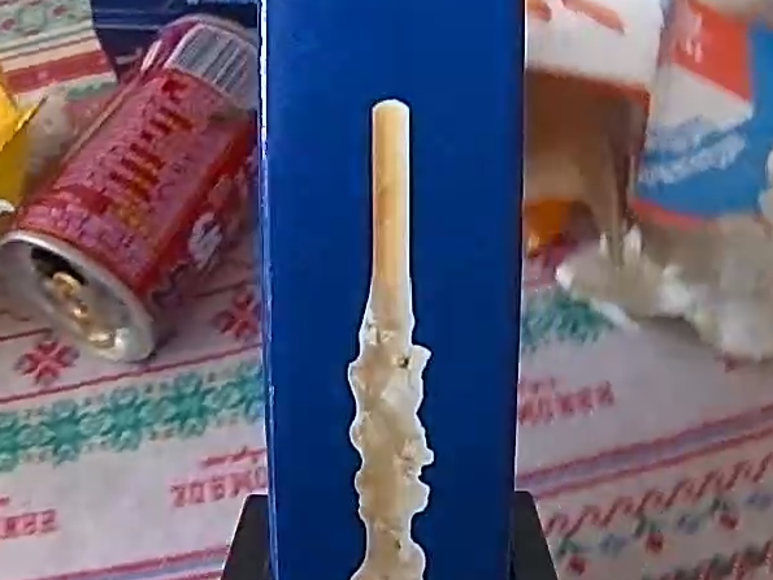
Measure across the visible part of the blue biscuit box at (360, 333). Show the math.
True size ≈ 2.3 cm
Endpoints: (266, 333), (518, 334)
Size in pixels = √((518 − 266)² + (334 − 333)²) = 252 px
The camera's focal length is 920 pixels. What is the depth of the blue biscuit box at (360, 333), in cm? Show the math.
Distance from the camera = focal length × true size / size in pixels = 920 × 2.3 / 252 = 8.4 cm
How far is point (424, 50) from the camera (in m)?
0.078
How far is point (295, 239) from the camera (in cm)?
8.1
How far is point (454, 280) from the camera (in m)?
0.082
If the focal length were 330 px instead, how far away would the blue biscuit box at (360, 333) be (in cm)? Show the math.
Distance from the camera = focal length × true size / size in pixels = 330 × 2.3 / 252 = 3.0 cm
